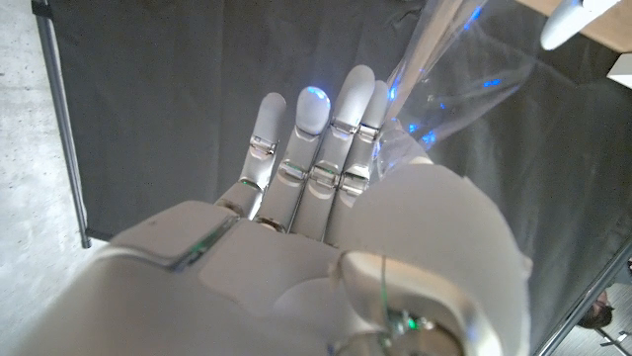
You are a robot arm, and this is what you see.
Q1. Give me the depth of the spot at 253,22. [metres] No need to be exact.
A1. 0.47

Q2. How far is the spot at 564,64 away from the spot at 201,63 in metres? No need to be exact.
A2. 0.81

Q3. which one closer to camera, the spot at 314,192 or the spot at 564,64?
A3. spot at 314,192

